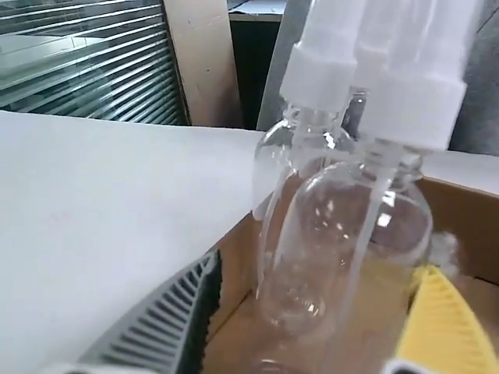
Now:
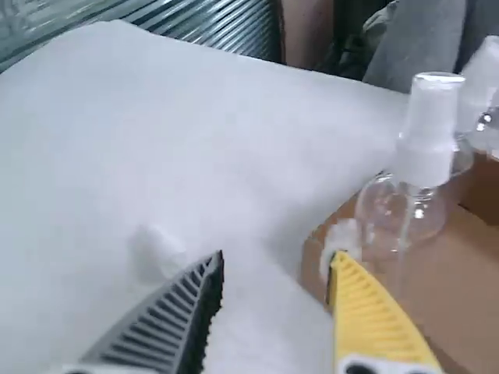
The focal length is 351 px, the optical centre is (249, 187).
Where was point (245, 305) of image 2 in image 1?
out of view
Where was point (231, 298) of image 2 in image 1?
out of view
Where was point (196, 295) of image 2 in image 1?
on the gripper
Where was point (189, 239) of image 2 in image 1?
out of view
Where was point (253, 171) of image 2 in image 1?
[96, 255]
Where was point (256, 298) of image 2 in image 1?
out of view
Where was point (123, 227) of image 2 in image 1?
out of view
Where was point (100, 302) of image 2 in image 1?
out of view
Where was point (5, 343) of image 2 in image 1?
out of view
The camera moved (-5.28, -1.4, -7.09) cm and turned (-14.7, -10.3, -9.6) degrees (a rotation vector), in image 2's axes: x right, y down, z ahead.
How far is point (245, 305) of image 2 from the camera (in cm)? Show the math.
Match in image 1: out of view, so can't triangulate
Estimated depth ≈ 21.3 cm
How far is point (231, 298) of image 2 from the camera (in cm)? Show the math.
Match in image 1: out of view, so can't triangulate
Estimated depth ≈ 21.5 cm
